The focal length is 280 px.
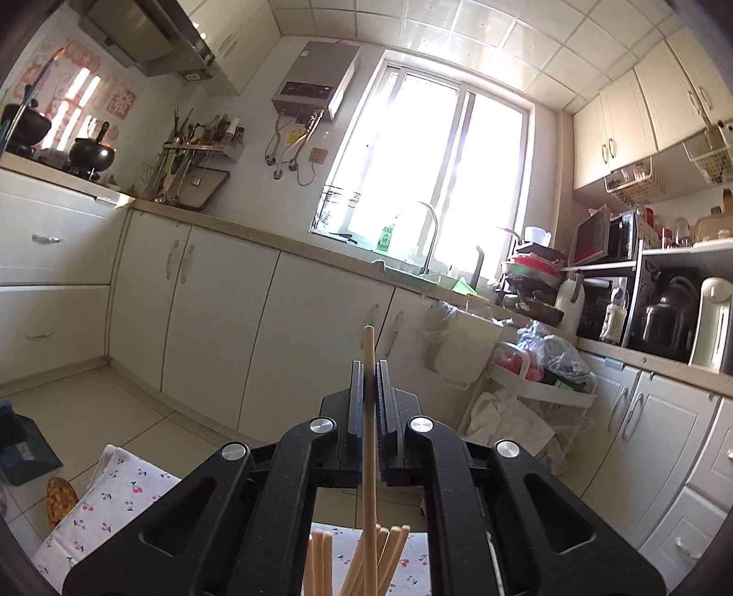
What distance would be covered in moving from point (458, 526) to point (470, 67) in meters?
2.166

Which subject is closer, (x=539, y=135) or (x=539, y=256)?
(x=539, y=256)

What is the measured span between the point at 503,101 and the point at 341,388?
2.058 m

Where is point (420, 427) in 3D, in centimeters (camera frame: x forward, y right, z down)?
(7.8, 1.7, 3.9)

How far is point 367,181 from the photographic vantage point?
1465 millimetres

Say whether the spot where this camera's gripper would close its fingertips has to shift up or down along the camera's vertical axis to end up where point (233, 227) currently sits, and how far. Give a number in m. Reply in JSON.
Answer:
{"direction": "up", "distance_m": 0.270}

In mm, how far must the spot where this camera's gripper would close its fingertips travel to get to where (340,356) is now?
744

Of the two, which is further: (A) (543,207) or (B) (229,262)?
(A) (543,207)

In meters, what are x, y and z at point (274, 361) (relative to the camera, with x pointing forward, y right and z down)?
(0.863, -0.289, 0.205)

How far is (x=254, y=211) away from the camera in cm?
136.7

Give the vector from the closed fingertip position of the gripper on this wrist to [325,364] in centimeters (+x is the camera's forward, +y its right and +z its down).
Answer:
(72.8, -12.0, 17.1)

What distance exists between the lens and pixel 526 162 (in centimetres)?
142.7

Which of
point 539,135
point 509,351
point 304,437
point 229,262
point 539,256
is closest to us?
point 304,437

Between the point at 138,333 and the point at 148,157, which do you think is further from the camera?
the point at 148,157

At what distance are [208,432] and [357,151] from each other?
158.0cm

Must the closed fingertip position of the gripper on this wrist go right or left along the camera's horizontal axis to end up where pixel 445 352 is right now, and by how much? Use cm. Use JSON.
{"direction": "right", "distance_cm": 22.2}

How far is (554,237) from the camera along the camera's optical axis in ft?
4.246

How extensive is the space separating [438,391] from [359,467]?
0.842 meters

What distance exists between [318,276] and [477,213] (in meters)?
1.089

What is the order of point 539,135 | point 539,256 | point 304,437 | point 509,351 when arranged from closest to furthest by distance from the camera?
point 304,437
point 509,351
point 539,256
point 539,135

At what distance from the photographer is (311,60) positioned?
117.2 cm

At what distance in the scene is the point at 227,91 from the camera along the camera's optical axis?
1283 mm

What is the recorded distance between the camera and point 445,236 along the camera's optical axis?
1.477m

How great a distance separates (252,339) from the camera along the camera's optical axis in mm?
861

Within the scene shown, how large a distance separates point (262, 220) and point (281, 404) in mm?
944

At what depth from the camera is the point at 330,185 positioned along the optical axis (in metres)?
1.437

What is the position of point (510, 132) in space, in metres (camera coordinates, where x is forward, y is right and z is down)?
(1.462, 0.975, -1.103)
